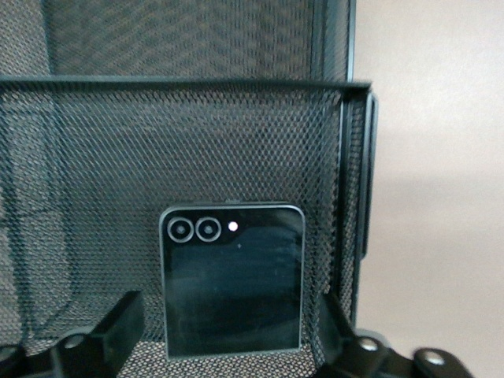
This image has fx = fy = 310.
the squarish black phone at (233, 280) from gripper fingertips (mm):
18
